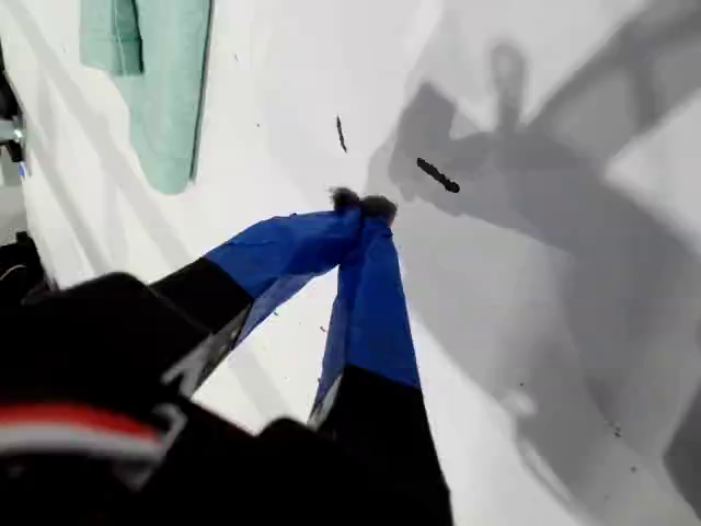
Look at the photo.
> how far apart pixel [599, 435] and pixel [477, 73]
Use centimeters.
10.7 centimeters.
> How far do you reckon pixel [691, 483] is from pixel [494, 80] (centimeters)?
11.6 centimeters.
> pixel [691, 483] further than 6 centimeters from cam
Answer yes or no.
Yes.
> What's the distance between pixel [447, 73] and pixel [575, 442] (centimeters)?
11.4 centimeters.
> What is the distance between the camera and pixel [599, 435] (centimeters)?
15.3 centimeters.
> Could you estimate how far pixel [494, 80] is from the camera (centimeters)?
14.5 centimeters.
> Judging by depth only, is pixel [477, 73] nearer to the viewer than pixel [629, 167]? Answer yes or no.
No.
